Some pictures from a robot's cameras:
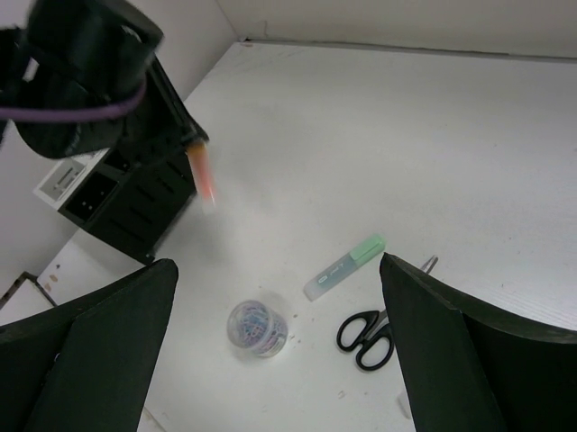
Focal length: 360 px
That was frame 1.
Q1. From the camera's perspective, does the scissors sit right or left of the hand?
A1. Right.

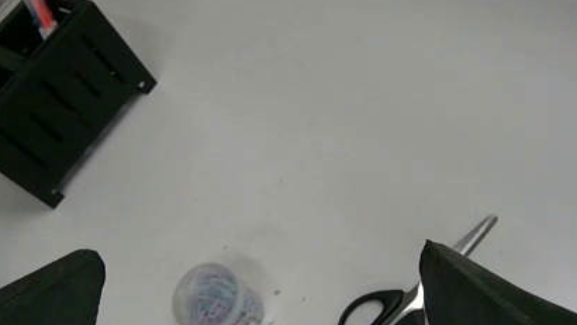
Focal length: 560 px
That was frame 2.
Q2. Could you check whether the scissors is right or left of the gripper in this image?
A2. Right.

